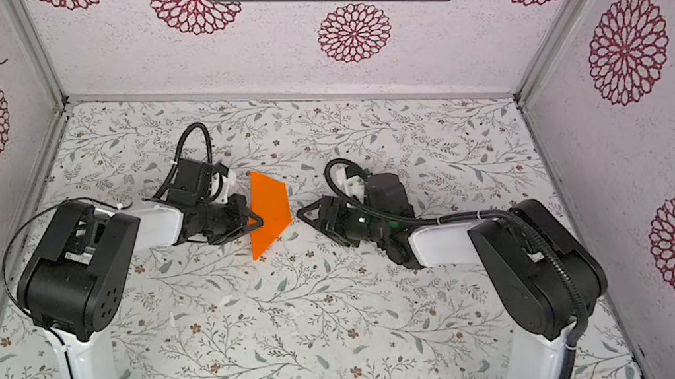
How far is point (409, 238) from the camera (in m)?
0.735
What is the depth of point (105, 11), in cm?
109.0
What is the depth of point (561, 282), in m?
0.476
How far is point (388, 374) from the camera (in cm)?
82.7
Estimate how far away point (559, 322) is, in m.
0.514
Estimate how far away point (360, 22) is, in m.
1.125
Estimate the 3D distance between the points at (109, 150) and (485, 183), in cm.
85.1
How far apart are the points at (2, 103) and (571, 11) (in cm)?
123.1
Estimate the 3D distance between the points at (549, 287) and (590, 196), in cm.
66.8
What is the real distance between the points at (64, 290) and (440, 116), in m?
0.968
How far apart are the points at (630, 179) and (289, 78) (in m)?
0.752
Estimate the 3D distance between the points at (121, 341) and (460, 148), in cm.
82.8
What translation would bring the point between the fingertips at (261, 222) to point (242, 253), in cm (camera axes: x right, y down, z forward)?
-3.8, 6.2, 0.1
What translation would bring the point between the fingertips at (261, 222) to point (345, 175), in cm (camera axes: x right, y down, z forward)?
16.2, -9.7, -3.6
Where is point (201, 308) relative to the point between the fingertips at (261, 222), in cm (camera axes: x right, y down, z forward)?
-10.8, 14.5, -7.6
